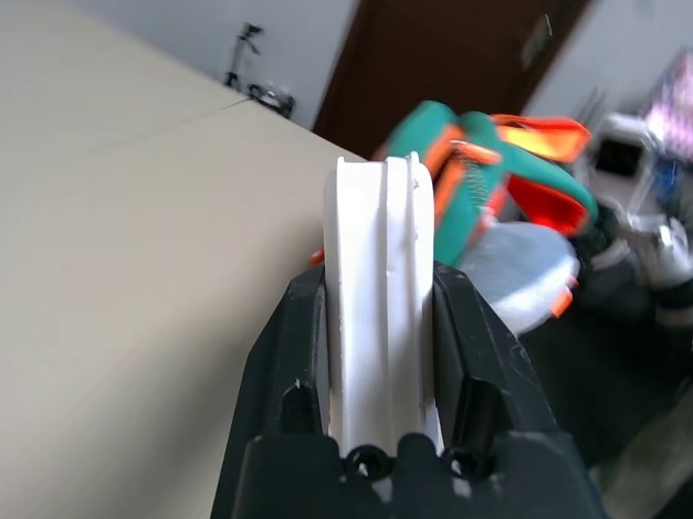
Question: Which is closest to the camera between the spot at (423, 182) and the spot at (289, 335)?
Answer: The spot at (289, 335).

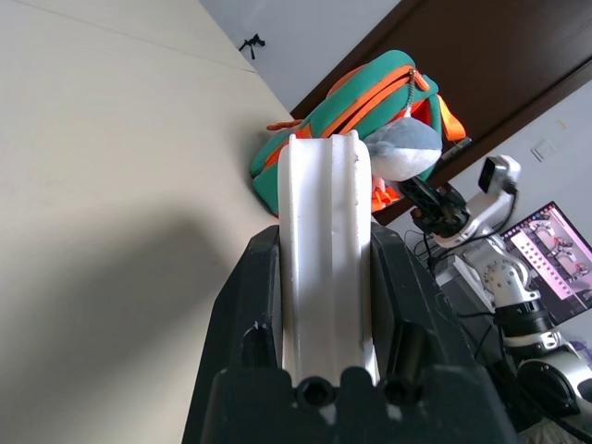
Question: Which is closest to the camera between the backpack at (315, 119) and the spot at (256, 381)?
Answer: The spot at (256, 381).

